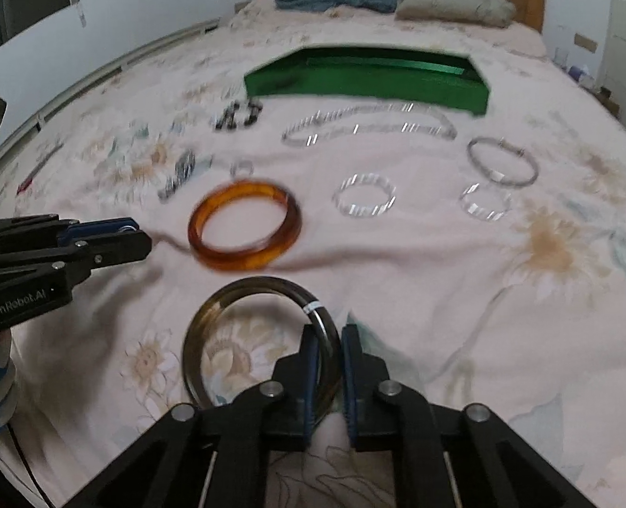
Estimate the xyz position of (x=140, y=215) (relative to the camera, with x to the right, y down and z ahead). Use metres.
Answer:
(-0.139, -0.031, 0.202)

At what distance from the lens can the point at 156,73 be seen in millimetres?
687

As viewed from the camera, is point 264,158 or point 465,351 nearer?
point 465,351

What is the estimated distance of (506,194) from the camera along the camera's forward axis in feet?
0.561

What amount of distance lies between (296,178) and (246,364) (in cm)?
13.3

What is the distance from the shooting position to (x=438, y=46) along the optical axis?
1.767ft

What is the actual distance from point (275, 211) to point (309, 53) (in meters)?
0.430

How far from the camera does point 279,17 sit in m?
1.144

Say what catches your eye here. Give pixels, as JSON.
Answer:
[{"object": "thin silver bracelet", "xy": [501, 162]}, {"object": "dark olive bangle", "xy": [221, 305]}]

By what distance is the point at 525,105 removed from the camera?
27.5cm

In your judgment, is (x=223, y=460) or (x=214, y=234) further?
(x=214, y=234)

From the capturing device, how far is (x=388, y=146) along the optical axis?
21.8 centimetres

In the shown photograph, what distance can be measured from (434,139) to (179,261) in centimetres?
22.3

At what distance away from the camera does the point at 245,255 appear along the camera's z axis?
15.9cm

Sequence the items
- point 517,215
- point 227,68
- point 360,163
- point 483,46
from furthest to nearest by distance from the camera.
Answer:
point 483,46 → point 227,68 → point 360,163 → point 517,215

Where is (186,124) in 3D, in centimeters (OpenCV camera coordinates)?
(-15.8, -15.9, 30.7)

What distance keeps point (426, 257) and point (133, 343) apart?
170 mm

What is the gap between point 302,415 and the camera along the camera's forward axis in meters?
0.068
